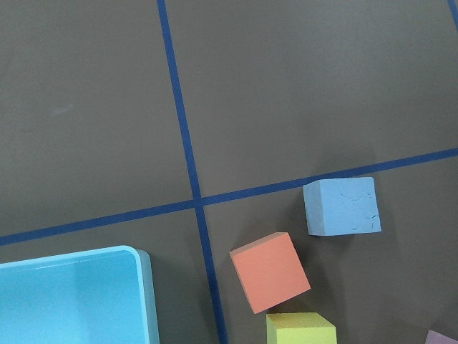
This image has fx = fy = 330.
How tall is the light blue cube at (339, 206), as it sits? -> 5.8 cm
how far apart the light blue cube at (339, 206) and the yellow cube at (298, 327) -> 12.9 cm
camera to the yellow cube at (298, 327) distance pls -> 33.0 cm
